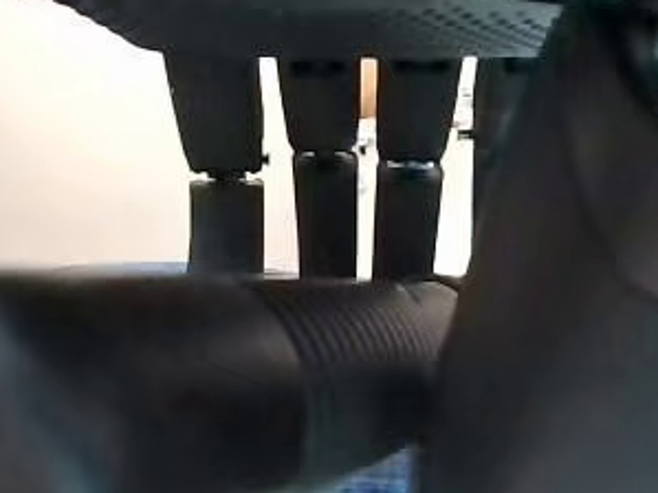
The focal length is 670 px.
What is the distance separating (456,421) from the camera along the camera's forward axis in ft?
0.193

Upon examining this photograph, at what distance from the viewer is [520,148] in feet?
0.165

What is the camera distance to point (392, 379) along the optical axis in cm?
6.8

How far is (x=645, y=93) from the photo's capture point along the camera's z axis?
43 millimetres

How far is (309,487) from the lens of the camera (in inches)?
2.38

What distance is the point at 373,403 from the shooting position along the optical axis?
0.216 ft

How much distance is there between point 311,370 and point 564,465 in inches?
0.91

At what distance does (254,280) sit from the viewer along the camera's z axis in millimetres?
66

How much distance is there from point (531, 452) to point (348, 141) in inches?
3.98

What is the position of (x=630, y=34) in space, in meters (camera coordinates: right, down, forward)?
(0.021, -0.015, 0.046)

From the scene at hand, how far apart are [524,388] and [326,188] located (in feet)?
0.331

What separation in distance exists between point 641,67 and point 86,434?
4.3cm

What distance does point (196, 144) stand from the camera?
12.9 centimetres

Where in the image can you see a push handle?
[71,432]

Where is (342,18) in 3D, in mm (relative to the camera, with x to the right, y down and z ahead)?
(2, -30, 91)
